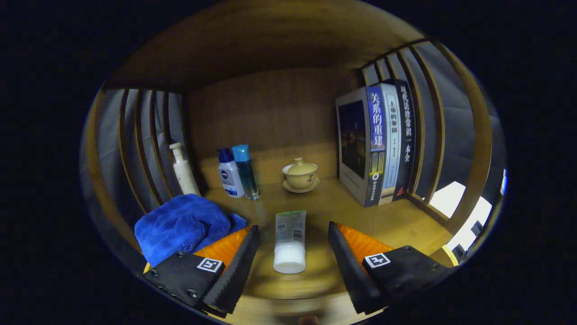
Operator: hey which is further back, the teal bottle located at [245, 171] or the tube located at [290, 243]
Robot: teal bottle
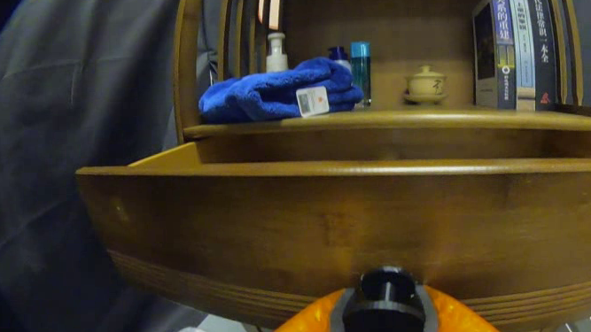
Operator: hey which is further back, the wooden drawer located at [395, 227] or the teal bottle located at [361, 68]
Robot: teal bottle
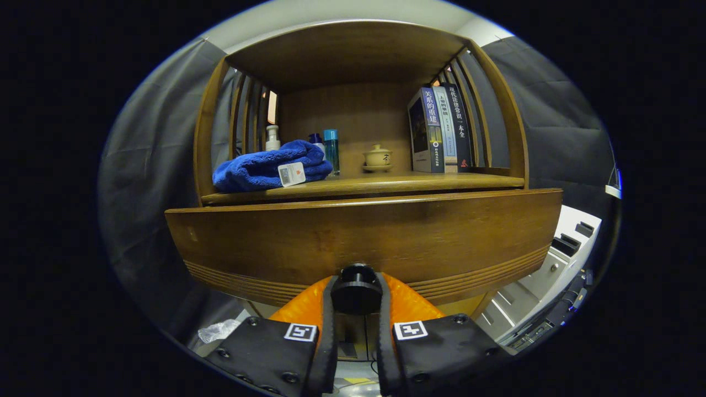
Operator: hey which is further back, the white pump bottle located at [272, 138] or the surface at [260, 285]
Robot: white pump bottle located at [272, 138]
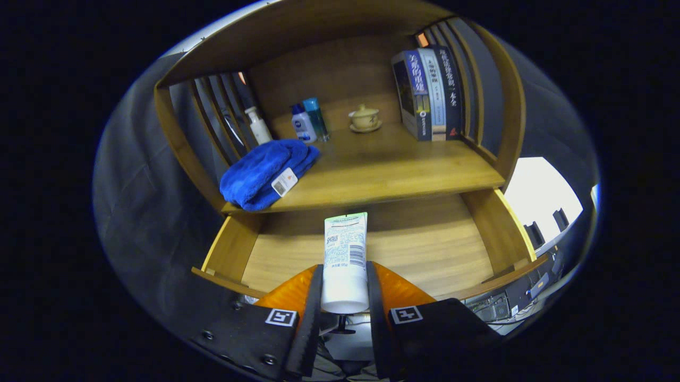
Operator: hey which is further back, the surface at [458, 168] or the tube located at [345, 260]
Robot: surface at [458, 168]
